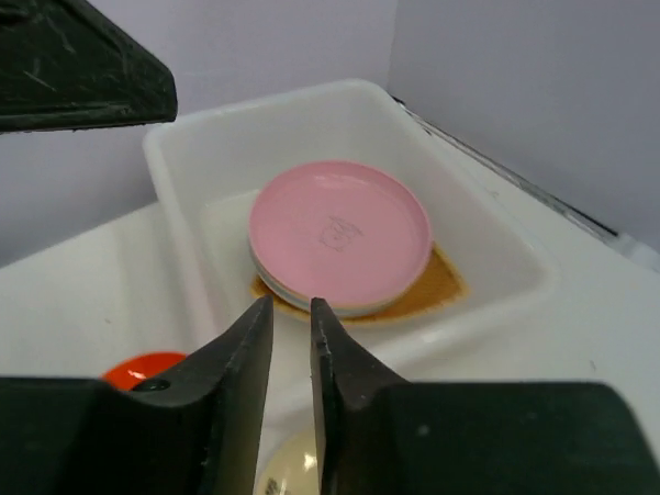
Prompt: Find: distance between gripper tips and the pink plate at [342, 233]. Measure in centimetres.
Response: 33.5

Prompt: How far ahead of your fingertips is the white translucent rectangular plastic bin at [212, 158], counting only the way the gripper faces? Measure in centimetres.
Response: 36.8

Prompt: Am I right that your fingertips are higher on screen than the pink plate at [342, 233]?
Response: no

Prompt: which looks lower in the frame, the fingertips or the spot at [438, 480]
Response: the spot at [438, 480]

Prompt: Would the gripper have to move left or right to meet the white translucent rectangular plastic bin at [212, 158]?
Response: left

